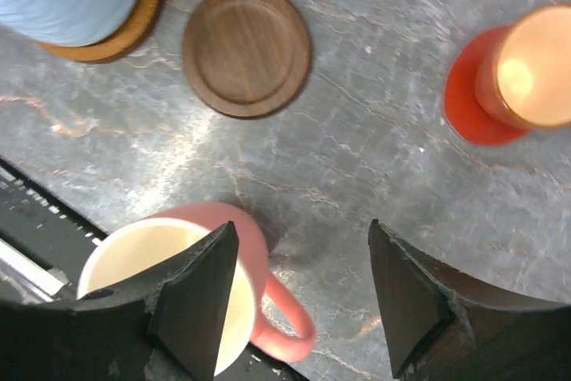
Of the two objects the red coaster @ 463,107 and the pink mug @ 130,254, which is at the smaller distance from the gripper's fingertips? the pink mug
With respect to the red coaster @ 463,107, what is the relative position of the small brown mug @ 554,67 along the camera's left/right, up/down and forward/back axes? 26 mm right, 9 mm up, 52 mm back
